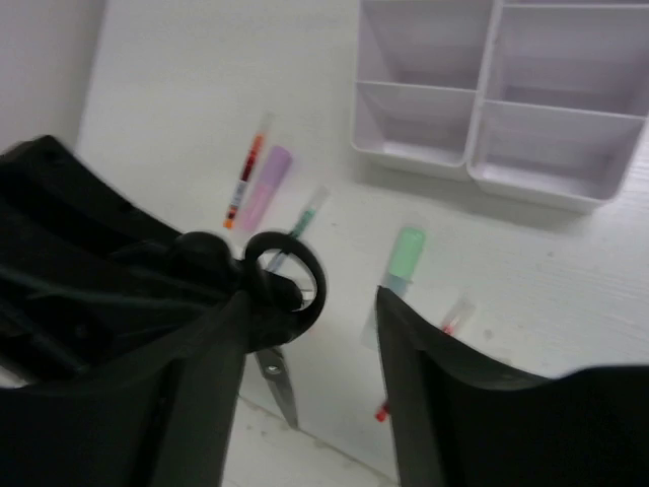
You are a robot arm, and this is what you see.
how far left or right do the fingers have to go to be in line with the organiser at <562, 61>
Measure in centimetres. 17.1 to the right
